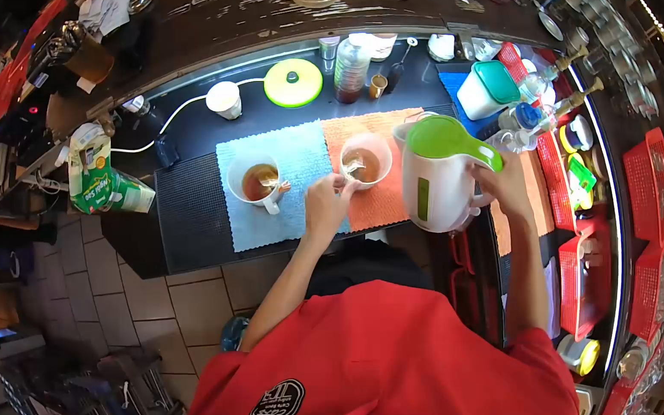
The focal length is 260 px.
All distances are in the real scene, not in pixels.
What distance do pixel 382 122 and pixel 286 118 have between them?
0.837 ft

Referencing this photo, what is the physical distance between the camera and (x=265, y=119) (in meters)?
0.665

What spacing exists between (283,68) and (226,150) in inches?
11.11

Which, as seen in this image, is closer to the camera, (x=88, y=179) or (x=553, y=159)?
(x=88, y=179)

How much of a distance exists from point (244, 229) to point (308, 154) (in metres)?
0.246

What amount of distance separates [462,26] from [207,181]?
26.83 inches

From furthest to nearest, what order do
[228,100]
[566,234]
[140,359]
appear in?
[140,359] > [566,234] > [228,100]

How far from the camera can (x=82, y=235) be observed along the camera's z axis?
4.636 feet

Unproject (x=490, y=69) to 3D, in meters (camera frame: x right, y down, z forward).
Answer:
(0.440, -0.374, 0.552)

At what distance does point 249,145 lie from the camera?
644 mm

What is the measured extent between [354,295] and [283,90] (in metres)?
0.549

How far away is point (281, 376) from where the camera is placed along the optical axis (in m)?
0.246

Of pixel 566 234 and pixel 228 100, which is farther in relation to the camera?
pixel 566 234

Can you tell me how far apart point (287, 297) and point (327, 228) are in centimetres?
13.2

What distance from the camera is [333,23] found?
1.142 ft

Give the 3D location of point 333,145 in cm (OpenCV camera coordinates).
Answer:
(0.5, -15.4, 64.5)

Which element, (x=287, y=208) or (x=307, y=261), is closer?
(x=307, y=261)

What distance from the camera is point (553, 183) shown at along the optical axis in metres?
0.645

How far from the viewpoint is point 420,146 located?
0.372 metres

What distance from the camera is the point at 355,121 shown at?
662 mm

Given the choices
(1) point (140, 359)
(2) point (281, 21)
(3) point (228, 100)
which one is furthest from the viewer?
(1) point (140, 359)

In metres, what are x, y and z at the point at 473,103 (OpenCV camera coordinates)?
(0.405, -0.294, 0.630)

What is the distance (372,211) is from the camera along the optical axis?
25.15 inches
